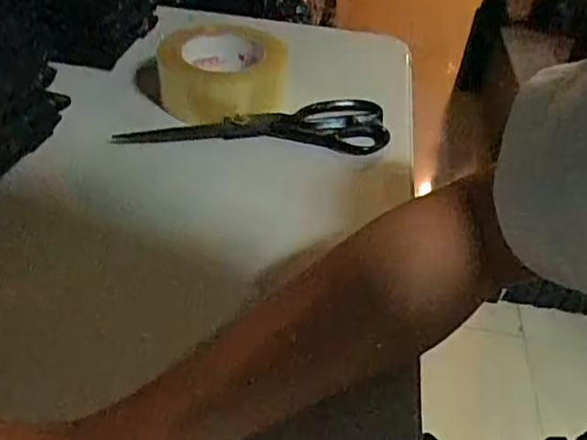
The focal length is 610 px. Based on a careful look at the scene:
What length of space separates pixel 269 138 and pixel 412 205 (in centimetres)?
19.8

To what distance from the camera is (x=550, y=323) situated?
589mm

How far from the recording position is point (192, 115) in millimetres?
572

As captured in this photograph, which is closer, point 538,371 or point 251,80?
point 251,80

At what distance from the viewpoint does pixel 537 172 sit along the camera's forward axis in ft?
1.021

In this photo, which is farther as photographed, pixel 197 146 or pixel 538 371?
pixel 538 371

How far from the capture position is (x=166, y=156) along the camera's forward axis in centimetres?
51.4

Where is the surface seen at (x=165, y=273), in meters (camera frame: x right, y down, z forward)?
(-0.103, 0.043, 0.488)

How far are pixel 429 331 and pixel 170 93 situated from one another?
334mm

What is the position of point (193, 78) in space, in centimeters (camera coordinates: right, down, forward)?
(-8.8, -12.4, 53.6)

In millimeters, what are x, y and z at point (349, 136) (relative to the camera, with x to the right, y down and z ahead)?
(48, -72, 537)

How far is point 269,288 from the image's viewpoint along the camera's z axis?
0.394 metres

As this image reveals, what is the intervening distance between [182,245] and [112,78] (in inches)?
9.00

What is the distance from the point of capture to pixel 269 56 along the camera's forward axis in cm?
57.4

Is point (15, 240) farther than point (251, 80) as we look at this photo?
No

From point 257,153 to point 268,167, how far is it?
1.5cm

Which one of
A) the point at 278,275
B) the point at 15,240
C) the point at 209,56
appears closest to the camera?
the point at 278,275

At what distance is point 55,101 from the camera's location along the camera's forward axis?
0.498 meters

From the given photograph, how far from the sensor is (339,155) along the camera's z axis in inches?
20.68

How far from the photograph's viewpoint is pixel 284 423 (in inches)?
12.08

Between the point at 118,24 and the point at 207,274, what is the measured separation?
1.034 ft

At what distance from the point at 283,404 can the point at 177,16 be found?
53.5 centimetres

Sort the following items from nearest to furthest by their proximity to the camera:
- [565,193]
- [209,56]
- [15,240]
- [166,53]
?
[565,193]
[15,240]
[166,53]
[209,56]
